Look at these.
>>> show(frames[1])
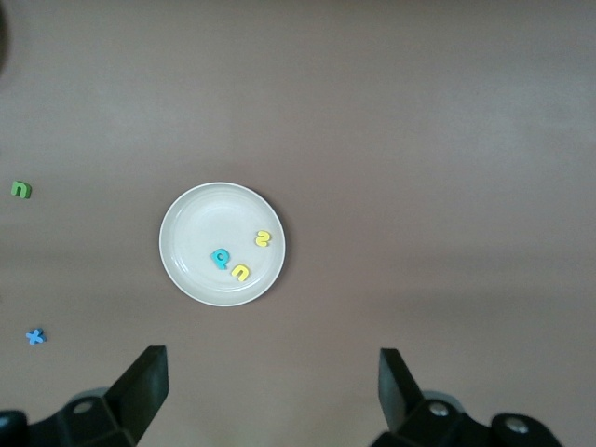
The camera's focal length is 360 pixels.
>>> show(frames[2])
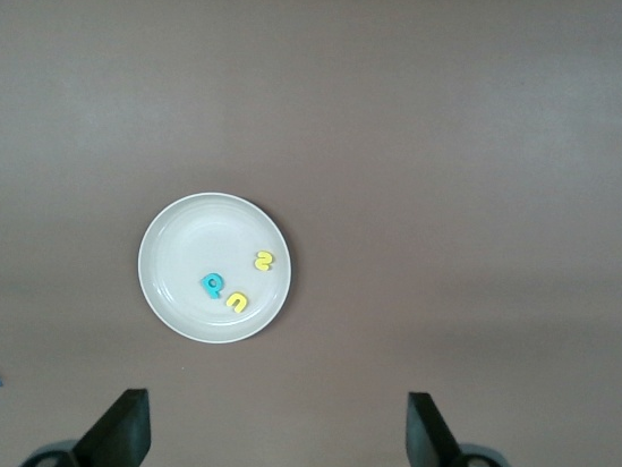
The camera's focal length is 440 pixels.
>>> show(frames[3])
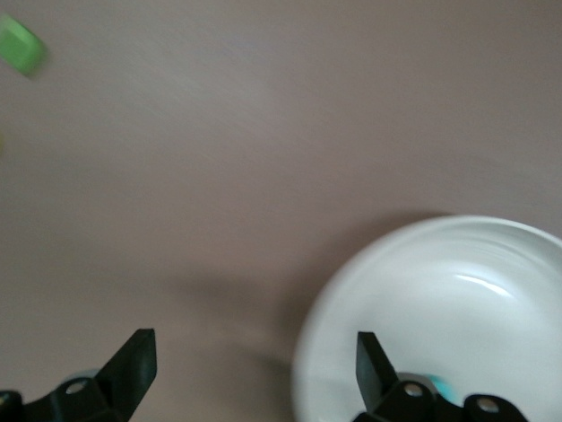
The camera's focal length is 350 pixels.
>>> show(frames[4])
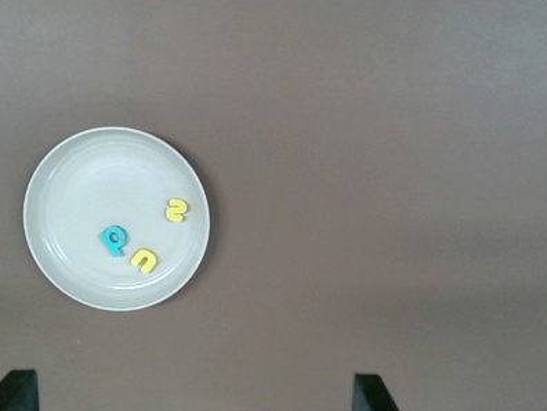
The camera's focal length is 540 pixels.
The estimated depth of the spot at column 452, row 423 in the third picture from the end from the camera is 608 millimeters.
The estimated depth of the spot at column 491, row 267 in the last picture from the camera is 607 millimeters.
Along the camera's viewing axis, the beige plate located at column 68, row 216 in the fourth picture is 569 millimeters out.
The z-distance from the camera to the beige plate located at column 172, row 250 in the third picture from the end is 578 millimeters.
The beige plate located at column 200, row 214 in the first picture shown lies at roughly 573 millimeters from the camera.
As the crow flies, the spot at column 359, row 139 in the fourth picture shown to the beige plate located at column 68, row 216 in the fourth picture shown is 326 millimeters.
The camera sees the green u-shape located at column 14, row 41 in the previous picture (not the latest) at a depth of 215 millimeters.
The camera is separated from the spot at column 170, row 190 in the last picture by 568 millimeters.
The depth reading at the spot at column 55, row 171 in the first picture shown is 577 millimeters.
